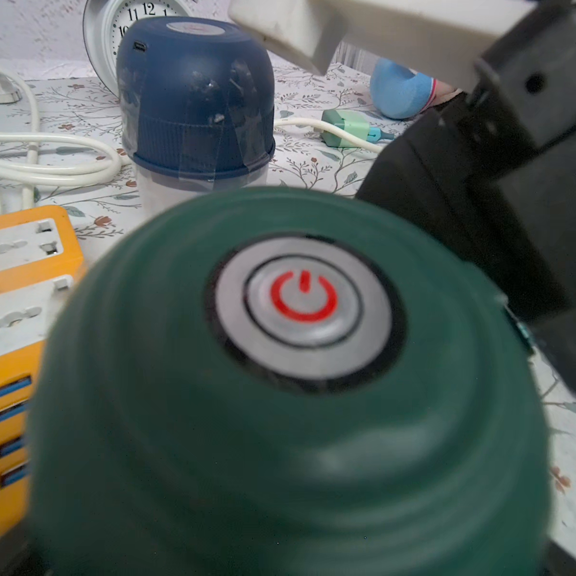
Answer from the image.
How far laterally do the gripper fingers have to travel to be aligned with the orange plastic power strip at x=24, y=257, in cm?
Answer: Left: 12.7 centimeters
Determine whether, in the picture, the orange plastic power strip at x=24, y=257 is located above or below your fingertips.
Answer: Above
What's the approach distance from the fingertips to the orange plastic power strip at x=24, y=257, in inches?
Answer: About 3.4 inches
